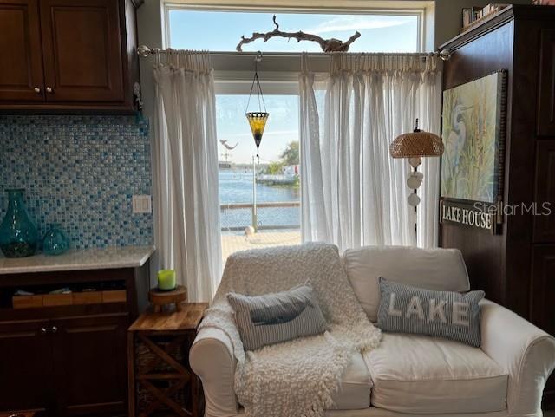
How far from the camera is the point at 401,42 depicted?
282cm

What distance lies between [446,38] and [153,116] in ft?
6.89

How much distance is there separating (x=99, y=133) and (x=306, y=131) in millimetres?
1357

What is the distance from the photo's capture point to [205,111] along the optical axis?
247cm

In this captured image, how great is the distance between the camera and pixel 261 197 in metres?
2.76

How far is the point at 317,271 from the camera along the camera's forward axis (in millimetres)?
2301

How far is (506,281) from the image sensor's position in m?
2.15

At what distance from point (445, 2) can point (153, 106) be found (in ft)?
7.02

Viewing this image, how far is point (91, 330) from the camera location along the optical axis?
2111mm

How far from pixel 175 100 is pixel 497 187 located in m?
2.00

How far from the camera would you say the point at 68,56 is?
6.92 ft

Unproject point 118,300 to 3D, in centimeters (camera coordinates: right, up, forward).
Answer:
(-89, -51, 213)

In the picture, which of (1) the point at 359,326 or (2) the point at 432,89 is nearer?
(1) the point at 359,326

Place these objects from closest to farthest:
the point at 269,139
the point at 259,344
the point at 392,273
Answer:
the point at 259,344 < the point at 392,273 < the point at 269,139

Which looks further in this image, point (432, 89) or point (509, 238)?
point (432, 89)

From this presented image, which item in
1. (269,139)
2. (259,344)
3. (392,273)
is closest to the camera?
(259,344)

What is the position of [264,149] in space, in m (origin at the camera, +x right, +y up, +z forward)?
(-0.09, 0.42, 2.73)

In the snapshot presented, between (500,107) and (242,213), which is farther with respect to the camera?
(242,213)

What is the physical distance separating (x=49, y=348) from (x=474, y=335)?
2266mm

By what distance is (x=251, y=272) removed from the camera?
2.26 metres

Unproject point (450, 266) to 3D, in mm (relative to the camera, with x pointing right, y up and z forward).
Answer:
(1054, -354, 2320)

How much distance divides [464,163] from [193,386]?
6.86 feet

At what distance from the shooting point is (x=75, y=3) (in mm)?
2086
